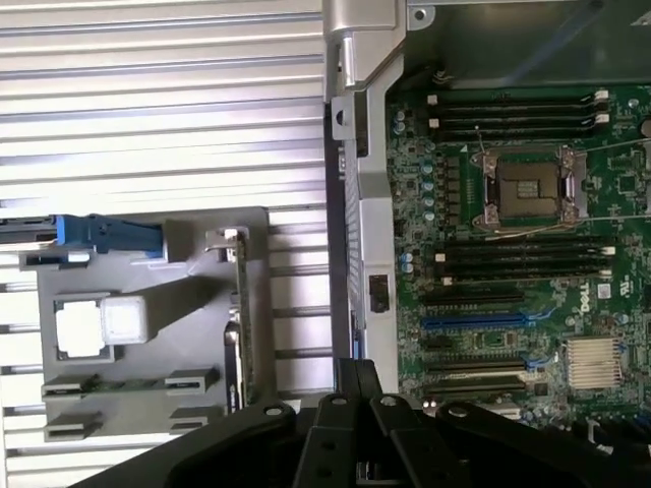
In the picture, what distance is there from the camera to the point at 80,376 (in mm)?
365

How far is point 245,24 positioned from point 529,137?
280 millimetres

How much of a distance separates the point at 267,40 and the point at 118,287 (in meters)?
0.270

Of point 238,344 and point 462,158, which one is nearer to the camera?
point 238,344

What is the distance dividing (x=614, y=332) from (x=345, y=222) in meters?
0.264

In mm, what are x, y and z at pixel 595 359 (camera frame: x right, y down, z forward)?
(242, 99, 354)

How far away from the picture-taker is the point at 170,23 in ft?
1.222

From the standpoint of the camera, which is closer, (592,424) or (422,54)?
(422,54)

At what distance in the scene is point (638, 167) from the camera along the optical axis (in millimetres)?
355

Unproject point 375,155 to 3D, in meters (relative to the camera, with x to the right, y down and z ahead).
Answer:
(0.028, -0.052, 0.222)

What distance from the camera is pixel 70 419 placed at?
1.170 ft

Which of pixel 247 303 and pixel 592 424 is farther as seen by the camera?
pixel 592 424

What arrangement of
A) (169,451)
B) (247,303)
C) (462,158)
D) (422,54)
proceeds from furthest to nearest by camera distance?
(462,158) > (247,303) > (422,54) > (169,451)

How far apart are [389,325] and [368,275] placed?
2.8 centimetres

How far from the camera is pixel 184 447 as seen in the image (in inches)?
3.35

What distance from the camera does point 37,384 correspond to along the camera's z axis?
0.380 m

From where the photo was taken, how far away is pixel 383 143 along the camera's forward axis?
222 millimetres

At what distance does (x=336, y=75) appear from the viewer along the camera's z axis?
260 mm

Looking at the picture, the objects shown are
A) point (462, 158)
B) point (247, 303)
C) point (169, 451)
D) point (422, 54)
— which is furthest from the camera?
point (462, 158)

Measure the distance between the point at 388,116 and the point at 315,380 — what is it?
0.253 metres

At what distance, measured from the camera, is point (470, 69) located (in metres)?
0.322

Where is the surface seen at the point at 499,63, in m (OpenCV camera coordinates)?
(0.137, -0.145, 0.311)

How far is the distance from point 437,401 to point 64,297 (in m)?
0.351
